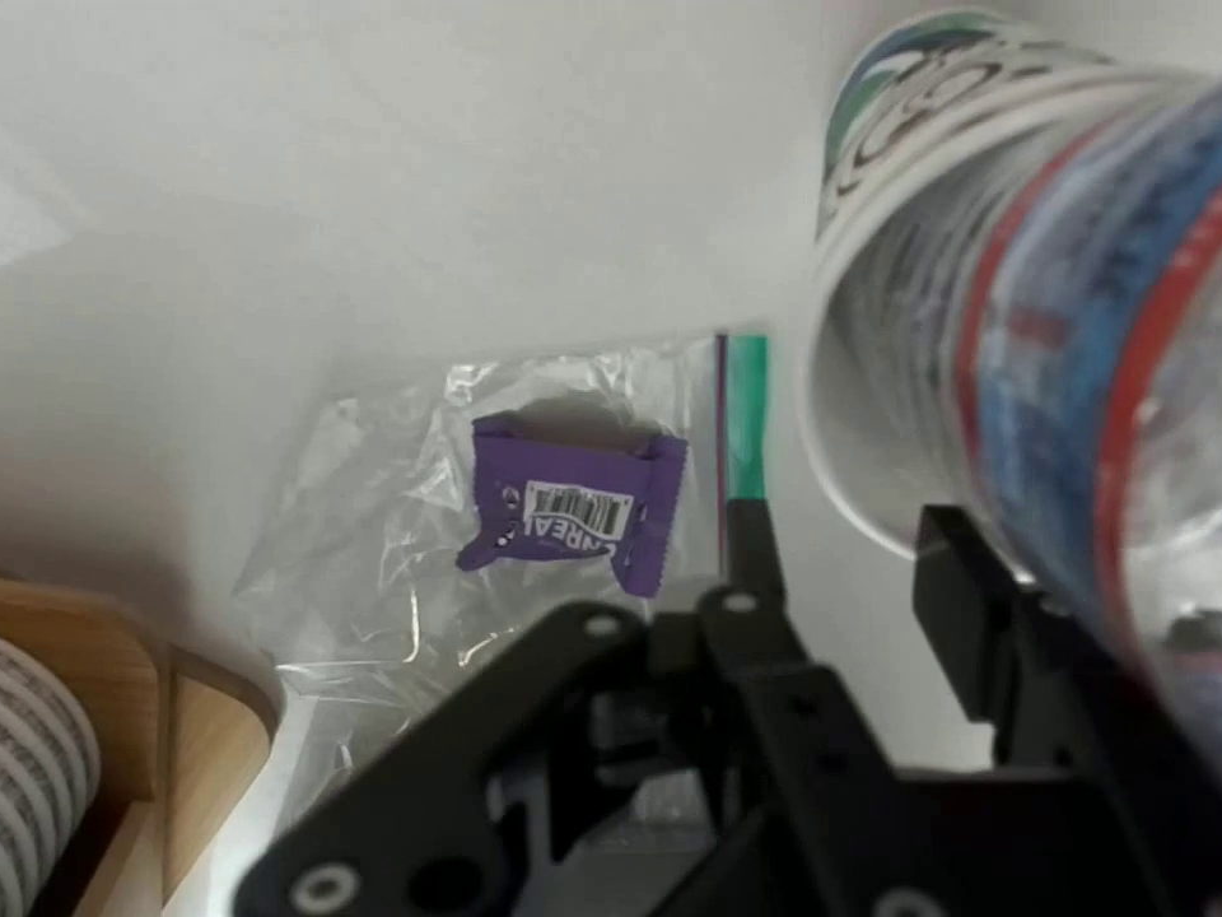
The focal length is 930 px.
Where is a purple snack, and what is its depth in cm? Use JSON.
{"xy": [572, 501], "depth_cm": 26.3}
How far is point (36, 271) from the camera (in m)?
0.240
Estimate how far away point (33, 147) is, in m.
0.228
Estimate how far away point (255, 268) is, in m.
0.246
